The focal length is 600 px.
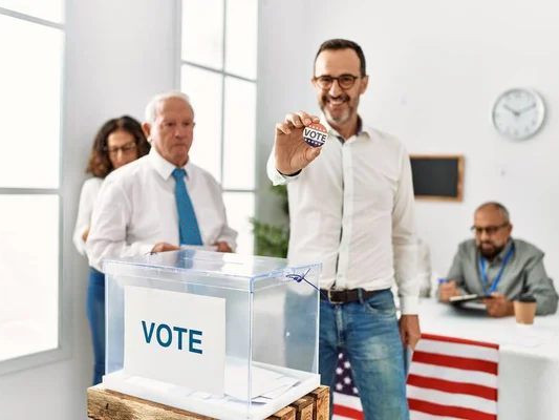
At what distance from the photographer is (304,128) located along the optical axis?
1.27 m

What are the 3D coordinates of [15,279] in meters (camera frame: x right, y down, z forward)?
(-1.14, 0.30, 2.59)

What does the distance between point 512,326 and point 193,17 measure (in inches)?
100

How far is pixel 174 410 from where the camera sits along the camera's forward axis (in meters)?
1.06

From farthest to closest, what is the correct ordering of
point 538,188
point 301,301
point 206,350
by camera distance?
point 538,188, point 301,301, point 206,350

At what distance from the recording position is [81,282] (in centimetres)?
285

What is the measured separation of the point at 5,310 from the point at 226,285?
1.91 metres

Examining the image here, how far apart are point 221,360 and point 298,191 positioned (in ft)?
2.80

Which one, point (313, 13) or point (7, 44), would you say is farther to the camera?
point (313, 13)

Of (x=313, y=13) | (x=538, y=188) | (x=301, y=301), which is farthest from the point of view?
(x=313, y=13)

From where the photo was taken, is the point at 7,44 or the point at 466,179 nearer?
the point at 7,44

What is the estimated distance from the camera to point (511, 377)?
2185mm

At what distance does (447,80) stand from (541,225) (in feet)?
4.00

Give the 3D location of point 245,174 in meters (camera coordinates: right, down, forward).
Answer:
(-0.24, -0.25, 4.35)

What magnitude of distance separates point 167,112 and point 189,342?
104cm

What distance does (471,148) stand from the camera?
4.29m

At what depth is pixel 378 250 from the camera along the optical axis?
179 cm

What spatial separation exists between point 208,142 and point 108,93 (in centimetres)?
102

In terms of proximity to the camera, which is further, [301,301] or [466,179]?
[466,179]

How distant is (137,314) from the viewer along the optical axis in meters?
1.12

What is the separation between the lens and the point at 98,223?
72.3 inches

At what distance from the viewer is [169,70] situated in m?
3.44

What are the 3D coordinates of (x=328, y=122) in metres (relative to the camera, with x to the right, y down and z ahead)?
(0.15, -0.26, 1.81)
